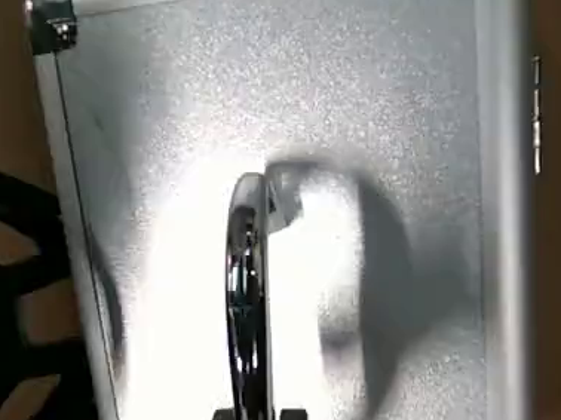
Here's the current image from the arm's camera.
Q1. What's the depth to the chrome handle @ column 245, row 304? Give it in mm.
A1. 134 mm

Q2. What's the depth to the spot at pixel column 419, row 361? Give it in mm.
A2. 172 mm

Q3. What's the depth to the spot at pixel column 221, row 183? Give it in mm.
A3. 180 mm

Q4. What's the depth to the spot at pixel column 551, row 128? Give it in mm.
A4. 289 mm

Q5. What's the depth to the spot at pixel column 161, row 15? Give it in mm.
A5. 174 mm

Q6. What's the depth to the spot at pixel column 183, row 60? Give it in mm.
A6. 175 mm

